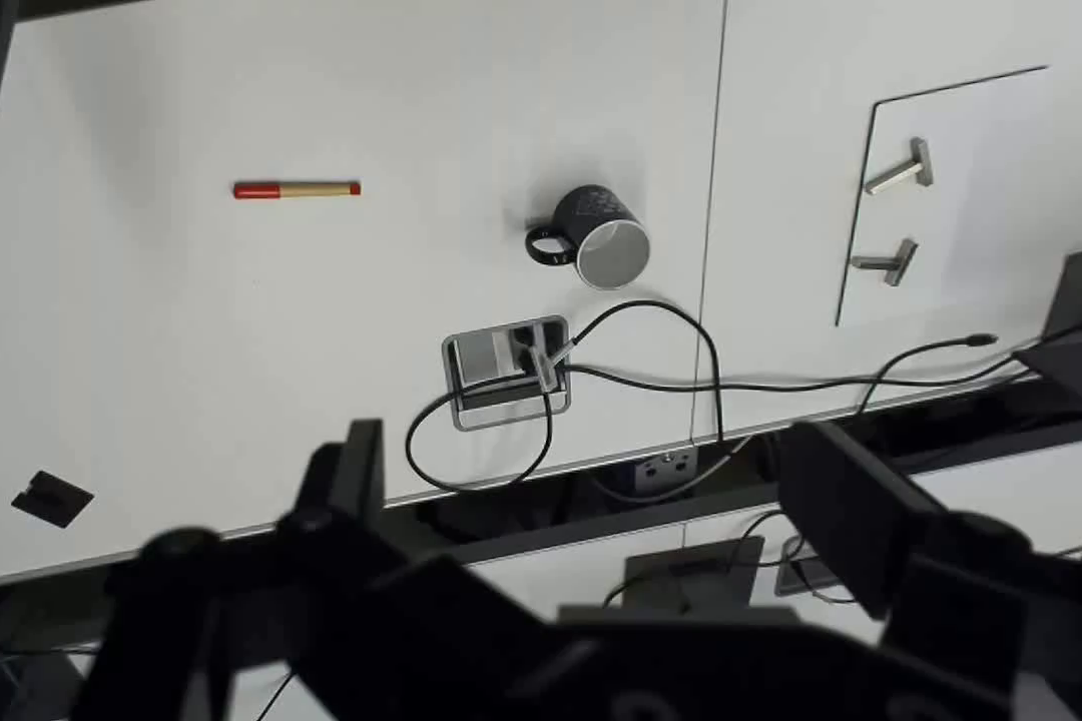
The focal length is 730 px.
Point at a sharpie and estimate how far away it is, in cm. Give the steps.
Pixel: (316, 188)
Opposite edges: (232, 190), (361, 190)
Apparent size = 361 - 232 = 129 px
Real size ~ 13.4 cm
Depth = focal length * real size / apparent size = 730 * 13.4 / 129 = 75.8 cm
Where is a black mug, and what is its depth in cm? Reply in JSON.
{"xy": [587, 222], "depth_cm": 76.8}
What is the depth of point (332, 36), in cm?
70.5
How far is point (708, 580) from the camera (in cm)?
116.8
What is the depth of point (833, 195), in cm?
85.2
